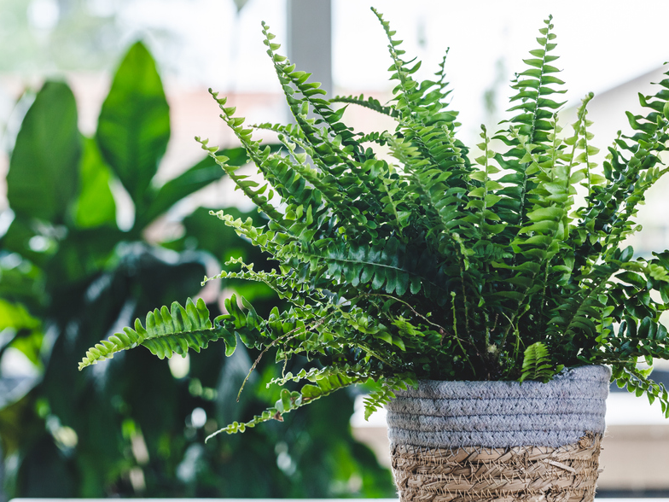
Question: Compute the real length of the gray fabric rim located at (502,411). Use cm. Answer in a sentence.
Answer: The object referred to as the gray fabric rim located at (502,411) is roughly 13.9 centimetres long.

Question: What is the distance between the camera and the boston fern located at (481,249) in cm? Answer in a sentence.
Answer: Seen from the camera, the boston fern located at (481,249) lies at a depth of 75.9 centimetres.

